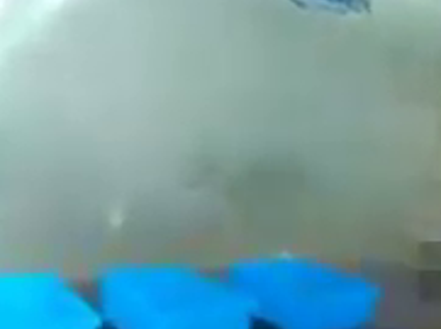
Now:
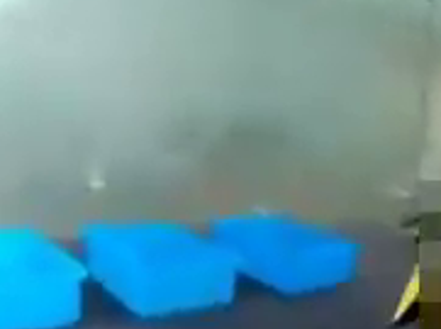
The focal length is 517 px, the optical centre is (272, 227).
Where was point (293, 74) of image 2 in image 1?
[310, 112]
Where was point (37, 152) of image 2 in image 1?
[54, 193]
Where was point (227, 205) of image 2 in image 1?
[245, 245]
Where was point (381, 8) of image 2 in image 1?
[396, 43]
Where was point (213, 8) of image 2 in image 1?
[228, 48]
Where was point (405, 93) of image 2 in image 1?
[422, 128]
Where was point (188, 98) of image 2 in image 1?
[205, 139]
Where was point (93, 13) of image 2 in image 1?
[109, 54]
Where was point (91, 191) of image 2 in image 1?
[110, 229]
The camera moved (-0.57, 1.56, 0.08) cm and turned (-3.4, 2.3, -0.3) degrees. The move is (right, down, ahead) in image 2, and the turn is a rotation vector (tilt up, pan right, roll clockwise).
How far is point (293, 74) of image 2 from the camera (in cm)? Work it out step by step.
Match in image 1: (310, 112)
Lens distortion: too large to triangulate
Estimated depth ≈ 92.7 cm
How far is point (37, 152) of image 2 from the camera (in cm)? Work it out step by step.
Match in image 1: (54, 193)
Lens distortion: too large to triangulate
Estimated depth ≈ 66.8 cm
